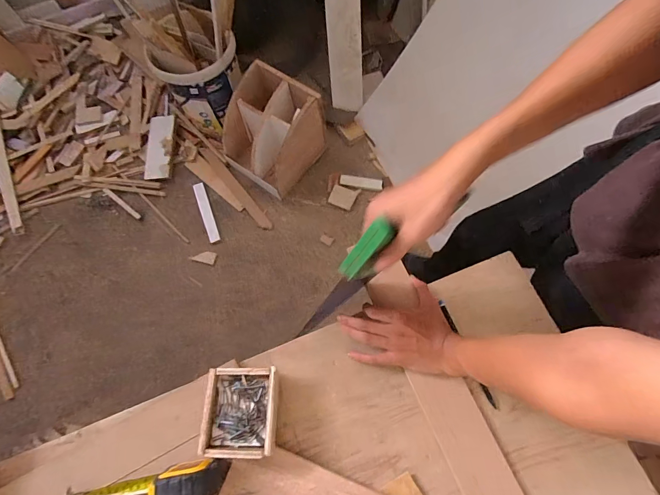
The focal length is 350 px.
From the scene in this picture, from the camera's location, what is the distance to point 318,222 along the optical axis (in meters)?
1.391

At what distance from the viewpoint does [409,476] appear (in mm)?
481

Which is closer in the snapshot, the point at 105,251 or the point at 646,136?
the point at 646,136

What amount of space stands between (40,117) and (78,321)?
870 millimetres

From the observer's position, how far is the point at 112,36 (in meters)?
1.584

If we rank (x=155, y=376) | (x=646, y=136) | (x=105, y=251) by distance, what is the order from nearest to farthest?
(x=646, y=136), (x=155, y=376), (x=105, y=251)

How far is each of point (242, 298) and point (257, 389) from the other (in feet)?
2.832

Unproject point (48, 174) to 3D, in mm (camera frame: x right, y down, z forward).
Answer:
(-1144, -296, 1424)

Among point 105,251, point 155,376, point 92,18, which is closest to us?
point 155,376

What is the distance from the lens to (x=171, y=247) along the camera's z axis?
1.387 metres

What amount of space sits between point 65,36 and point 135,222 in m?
0.900

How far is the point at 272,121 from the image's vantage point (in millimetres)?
1182

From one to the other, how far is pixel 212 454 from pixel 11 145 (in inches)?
65.65

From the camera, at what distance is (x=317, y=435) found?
0.505m

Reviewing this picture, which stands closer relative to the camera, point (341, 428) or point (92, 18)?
point (341, 428)

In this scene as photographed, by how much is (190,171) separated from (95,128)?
0.475 metres

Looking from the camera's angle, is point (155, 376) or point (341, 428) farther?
point (155, 376)

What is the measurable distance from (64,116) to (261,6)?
101.7 cm

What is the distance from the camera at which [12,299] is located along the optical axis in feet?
4.365

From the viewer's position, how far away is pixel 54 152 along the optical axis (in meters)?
1.444

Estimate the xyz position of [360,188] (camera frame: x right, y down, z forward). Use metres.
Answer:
(0.125, -0.241, 1.431)

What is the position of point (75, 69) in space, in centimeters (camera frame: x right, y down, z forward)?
(-110.5, -77.3, 152.0)

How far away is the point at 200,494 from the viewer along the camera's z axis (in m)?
0.417
